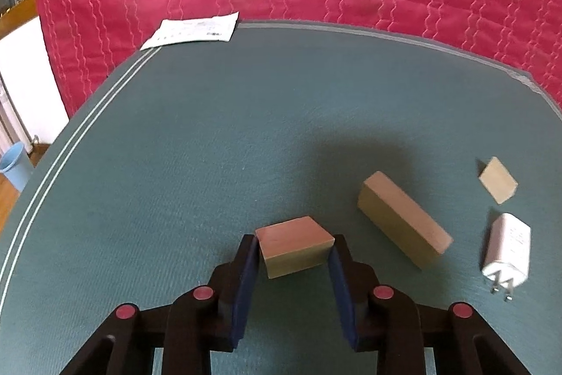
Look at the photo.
Question: Which side of the white charger, left or right in the image, would need padding to protect it from a sideways knock against the paper slip?
Options: left | right
Answer: left

Question: If this photo were rotated 180 degrees, would the white charger end up left of centre?
Options: yes | no
Answer: yes

Question: In a depth image where larger numbers mean farther from the camera, which would have the larger value, the white charger or the paper slip?
Options: the white charger | the paper slip
Answer: the paper slip

